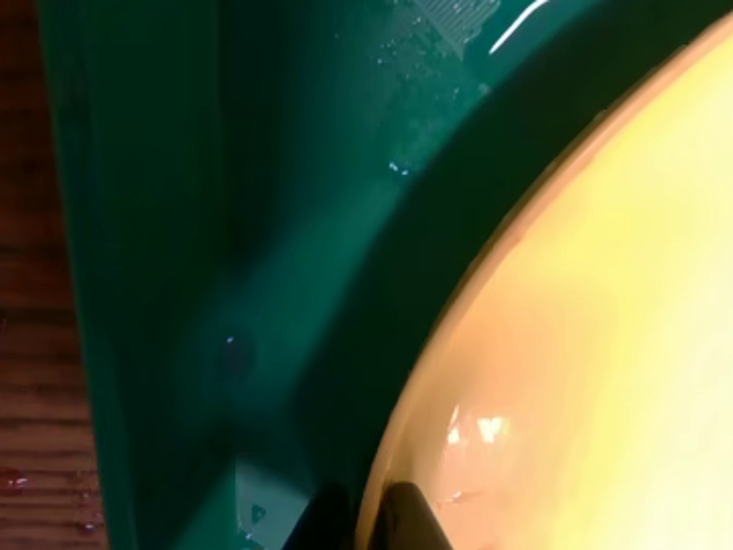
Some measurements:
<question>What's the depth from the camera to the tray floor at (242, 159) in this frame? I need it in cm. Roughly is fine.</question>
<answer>8</answer>
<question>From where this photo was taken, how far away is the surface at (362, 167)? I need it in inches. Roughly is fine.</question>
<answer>3</answer>
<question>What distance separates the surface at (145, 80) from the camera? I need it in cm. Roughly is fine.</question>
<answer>7</answer>
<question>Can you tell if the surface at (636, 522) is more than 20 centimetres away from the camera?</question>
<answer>No.</answer>
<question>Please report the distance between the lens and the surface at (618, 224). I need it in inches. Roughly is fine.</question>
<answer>3</answer>
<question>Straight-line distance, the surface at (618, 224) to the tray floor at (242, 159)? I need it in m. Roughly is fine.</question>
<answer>0.05</answer>
